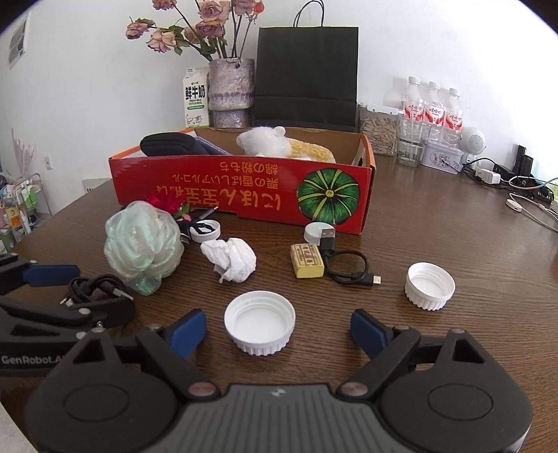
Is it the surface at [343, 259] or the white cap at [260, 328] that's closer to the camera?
white cap at [260, 328]
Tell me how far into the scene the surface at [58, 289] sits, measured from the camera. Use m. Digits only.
0.178
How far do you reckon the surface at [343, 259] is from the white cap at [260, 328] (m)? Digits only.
0.106
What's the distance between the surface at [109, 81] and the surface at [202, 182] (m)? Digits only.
0.963
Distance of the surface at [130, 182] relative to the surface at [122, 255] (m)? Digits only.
0.178
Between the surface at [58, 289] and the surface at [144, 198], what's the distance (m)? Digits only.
0.161
